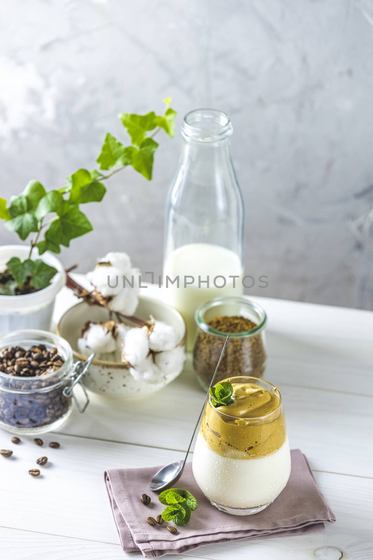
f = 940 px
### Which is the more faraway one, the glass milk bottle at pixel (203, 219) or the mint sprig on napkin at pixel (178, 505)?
The glass milk bottle, I'd say.

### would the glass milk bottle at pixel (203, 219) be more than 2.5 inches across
yes

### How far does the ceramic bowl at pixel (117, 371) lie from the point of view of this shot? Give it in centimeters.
About 93.8 centimeters from the camera.

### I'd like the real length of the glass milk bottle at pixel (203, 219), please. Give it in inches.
Around 10.4 inches, longest side.

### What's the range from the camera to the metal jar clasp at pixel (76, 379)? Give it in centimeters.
Approximately 91.8 centimeters.

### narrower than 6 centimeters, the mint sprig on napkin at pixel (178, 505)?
yes

